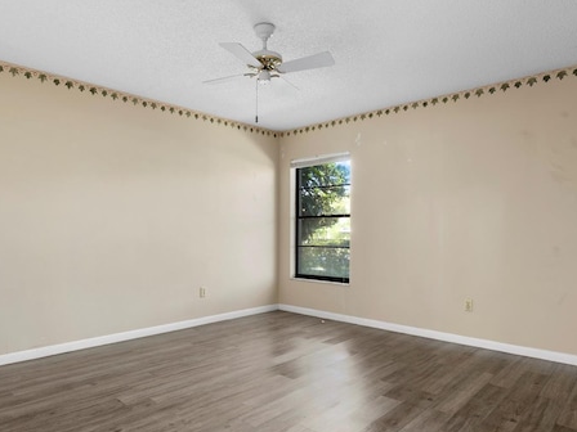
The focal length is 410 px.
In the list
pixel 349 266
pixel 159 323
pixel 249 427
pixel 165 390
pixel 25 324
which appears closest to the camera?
pixel 249 427

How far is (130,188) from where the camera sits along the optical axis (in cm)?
419

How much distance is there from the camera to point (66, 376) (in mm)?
3005

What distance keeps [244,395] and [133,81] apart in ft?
9.69

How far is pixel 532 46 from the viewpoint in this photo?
3.33 metres

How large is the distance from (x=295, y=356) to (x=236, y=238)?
204 centimetres

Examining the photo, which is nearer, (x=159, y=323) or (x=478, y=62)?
(x=478, y=62)

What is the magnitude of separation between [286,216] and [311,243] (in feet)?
1.70

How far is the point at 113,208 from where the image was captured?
4.04m

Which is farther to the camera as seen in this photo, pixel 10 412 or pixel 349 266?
pixel 349 266

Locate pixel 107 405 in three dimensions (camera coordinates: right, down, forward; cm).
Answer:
(-117, 123, 252)

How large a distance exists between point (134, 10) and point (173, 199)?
2.30m

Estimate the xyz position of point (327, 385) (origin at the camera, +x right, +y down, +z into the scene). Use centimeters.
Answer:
(28, 124, 300)

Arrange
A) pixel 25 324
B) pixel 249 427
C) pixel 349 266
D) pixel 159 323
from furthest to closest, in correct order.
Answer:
pixel 349 266 → pixel 159 323 → pixel 25 324 → pixel 249 427

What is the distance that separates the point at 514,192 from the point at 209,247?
323 cm

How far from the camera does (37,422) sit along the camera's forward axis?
2.26 meters

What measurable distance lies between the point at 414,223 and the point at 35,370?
3902mm

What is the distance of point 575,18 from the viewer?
2.91 m

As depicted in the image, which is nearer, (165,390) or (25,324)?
(165,390)

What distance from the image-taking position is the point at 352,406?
2.63 meters

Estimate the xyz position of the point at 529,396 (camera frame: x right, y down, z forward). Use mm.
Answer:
(1632, 1238, 2907)

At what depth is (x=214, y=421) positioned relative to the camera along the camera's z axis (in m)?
2.38

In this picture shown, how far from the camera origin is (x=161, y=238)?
446 centimetres
